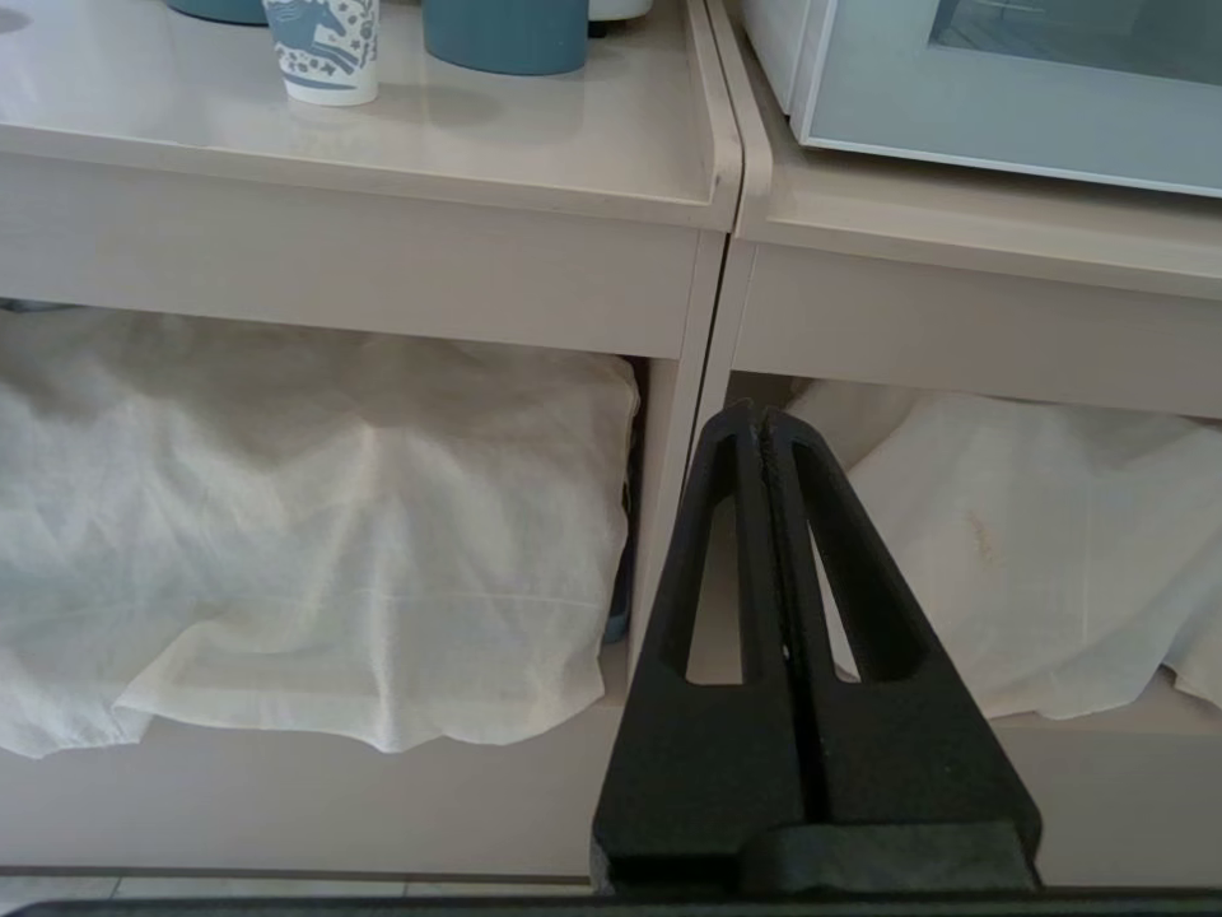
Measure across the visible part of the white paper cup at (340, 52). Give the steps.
True size ≈ 5.4 cm
Endpoints: (276, 52), (377, 52)
Size in the image = 377 − 276 = 101 px
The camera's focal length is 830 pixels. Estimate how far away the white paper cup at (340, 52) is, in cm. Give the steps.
Depth = focal length × true size ÷ size in the image = 830 × 5.4 ÷ 101 = 44.4 cm
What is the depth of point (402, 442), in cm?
69.2
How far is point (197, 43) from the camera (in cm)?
53.5
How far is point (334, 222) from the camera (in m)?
0.448
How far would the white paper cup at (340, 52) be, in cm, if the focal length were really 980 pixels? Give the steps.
Depth = focal length × true size ÷ size in the image = 980 × 5.4 ÷ 101 = 52.4 cm
